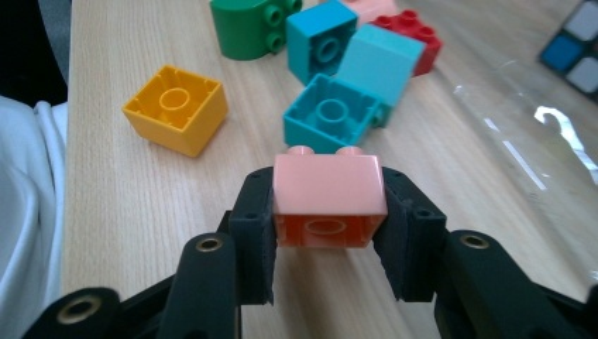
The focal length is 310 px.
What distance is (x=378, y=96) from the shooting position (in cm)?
13.3

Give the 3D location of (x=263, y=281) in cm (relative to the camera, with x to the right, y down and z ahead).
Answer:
(-0.8, 2.6, 7.0)

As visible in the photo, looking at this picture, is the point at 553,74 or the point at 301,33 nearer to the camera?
the point at 301,33

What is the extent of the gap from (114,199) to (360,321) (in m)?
0.112

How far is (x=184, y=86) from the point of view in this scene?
0.145 m

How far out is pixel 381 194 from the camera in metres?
0.077

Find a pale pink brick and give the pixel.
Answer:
(329, 187)

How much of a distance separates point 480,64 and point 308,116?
0.382 feet

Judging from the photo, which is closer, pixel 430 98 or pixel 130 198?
pixel 130 198

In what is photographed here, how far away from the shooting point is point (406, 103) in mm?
164

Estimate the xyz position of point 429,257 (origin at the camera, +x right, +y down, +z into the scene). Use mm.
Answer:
(29, 20, 69)

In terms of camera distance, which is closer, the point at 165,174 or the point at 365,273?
the point at 365,273

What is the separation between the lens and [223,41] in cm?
17.2

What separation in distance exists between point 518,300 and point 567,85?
0.181 m

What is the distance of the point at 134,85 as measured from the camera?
0.554 ft

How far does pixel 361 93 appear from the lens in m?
0.135

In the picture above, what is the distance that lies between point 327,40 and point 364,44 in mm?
20

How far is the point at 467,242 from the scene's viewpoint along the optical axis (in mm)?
65
